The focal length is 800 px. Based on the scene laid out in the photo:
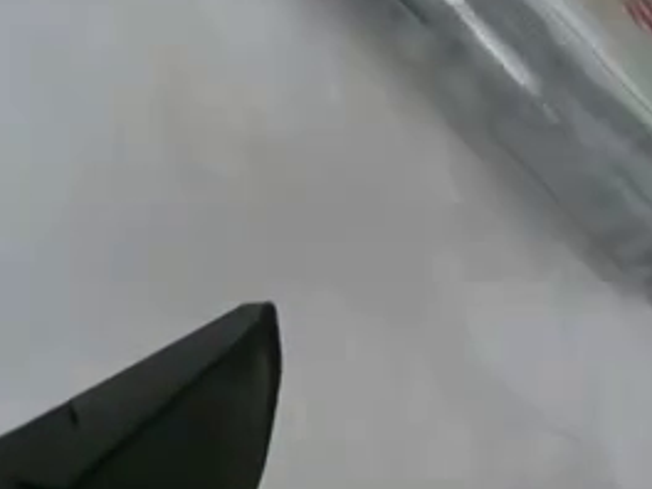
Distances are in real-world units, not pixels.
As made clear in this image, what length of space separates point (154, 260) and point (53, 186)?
0.115 ft

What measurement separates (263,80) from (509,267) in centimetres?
9.0

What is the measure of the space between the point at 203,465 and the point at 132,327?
0.535ft

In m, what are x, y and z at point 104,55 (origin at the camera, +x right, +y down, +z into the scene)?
(-0.061, -0.054, 0.237)

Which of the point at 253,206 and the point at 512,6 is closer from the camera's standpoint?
the point at 512,6

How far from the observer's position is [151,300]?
0.24 metres

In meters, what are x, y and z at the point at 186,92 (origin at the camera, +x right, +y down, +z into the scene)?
(-0.039, -0.044, 0.236)

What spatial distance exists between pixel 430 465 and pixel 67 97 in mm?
149

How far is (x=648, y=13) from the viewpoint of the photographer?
16.4 centimetres

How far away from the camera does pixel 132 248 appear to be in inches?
9.49

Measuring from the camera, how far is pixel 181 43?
235 millimetres

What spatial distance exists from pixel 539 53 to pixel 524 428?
0.389 feet

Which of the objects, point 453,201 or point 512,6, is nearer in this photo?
point 512,6

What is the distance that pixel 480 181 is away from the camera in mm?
231

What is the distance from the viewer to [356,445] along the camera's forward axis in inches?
9.45

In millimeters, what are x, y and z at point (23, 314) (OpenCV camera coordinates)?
(-84, 20, 245)

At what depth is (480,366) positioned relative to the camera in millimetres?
235

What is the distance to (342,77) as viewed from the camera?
9.15 inches

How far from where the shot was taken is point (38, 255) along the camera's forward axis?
0.24m

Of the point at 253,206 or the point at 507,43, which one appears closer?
the point at 507,43
